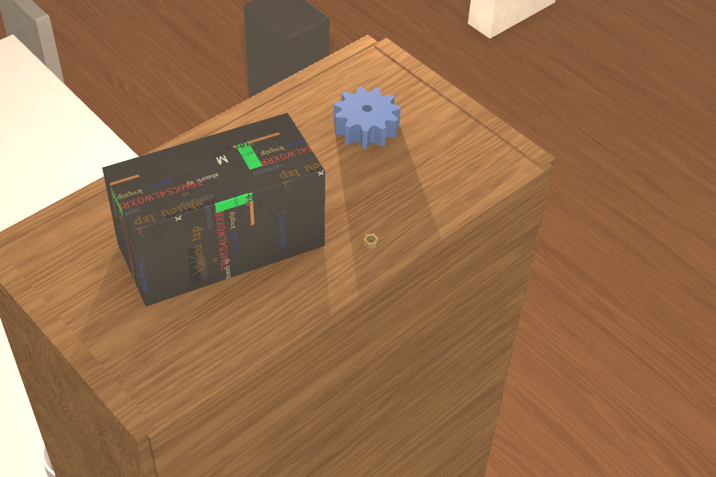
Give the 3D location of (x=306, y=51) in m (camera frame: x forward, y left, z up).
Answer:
(2.871, 0.133, 0.487)

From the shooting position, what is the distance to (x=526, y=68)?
3.271 meters

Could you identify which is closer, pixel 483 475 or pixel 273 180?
pixel 273 180

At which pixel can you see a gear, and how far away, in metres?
(366,117), 0.859 metres

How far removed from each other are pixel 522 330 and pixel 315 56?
90.5 centimetres

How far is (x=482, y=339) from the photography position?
3.181 feet

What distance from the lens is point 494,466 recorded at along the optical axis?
2377mm

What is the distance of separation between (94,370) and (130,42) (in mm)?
2718

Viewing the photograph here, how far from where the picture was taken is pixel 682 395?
2.514 metres

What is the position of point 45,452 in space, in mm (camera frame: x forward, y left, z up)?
(1234, 349, -238)

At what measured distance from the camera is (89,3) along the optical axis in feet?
11.224

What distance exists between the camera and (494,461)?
2.386 meters

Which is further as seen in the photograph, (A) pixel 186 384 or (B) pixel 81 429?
(B) pixel 81 429

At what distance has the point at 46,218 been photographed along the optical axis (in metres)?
0.804

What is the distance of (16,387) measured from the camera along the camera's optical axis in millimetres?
1402

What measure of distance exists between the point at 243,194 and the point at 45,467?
0.629 meters

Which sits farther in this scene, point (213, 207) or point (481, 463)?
point (481, 463)

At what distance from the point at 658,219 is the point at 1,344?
1.906 metres

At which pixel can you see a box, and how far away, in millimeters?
(217, 207), 715 millimeters
